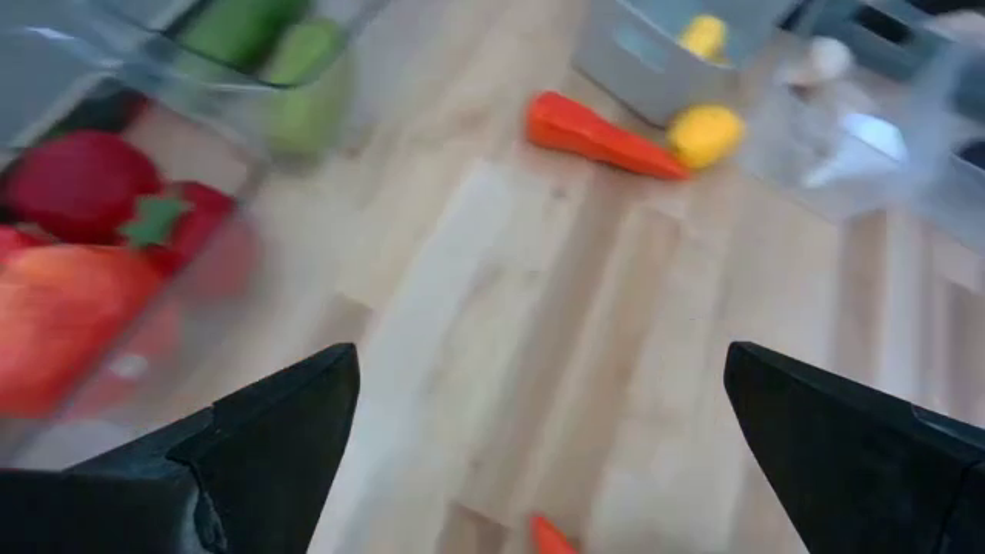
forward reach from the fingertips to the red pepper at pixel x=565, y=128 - 30.3 centimetres
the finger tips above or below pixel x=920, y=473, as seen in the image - Above
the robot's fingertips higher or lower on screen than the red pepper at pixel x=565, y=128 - Lower
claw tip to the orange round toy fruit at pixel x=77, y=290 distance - 20.7 centimetres
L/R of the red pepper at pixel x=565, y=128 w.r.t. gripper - Right
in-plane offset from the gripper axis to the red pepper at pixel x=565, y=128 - 4.1 centimetres to the right; 3.6 centimetres up
